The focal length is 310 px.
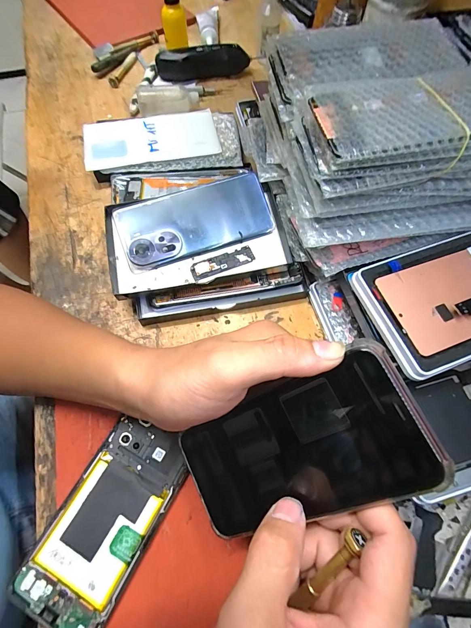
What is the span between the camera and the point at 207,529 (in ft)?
0.788

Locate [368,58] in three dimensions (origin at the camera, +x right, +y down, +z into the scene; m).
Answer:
(0.117, -0.226, 0.273)

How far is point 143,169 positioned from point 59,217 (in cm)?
11.5

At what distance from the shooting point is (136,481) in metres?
0.246

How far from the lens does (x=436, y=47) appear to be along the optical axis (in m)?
0.277

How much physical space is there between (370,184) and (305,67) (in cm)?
12.3

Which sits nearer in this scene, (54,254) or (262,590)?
(262,590)

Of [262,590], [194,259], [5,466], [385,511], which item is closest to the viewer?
[262,590]

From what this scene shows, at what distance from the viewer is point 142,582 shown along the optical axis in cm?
22.5

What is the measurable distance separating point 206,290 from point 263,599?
239 millimetres

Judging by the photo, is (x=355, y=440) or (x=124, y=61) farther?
(x=124, y=61)

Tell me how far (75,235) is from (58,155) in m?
0.137

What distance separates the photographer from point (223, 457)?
0.668ft

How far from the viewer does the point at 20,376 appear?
0.231 metres

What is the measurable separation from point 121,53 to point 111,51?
0.081 ft

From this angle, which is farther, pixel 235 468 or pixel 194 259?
pixel 194 259

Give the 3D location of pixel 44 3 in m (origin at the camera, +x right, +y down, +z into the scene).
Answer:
(-0.344, -0.557, 0.554)

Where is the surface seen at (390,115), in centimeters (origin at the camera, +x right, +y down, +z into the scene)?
(11.7, -15.0, 23.2)

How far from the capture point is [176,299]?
311 millimetres

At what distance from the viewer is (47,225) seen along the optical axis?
36.3cm

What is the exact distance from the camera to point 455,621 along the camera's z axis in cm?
22.0

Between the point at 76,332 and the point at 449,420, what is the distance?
0.298 meters

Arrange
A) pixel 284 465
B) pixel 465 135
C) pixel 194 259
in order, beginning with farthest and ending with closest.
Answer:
pixel 194 259 > pixel 465 135 > pixel 284 465
